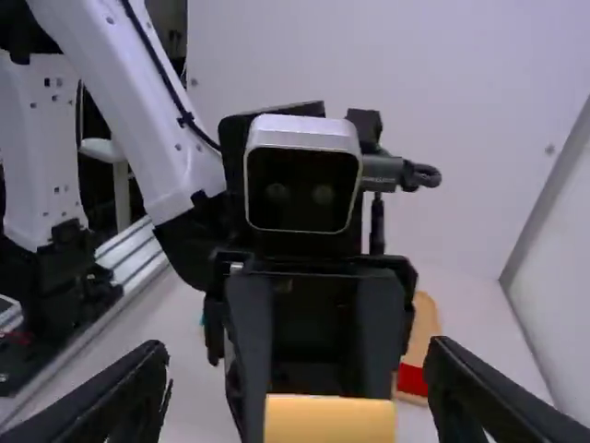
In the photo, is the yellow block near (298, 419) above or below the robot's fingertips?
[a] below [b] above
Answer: a
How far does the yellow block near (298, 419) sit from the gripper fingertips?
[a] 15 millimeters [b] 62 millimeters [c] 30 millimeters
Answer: a
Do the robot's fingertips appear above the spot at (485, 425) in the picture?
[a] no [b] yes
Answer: b
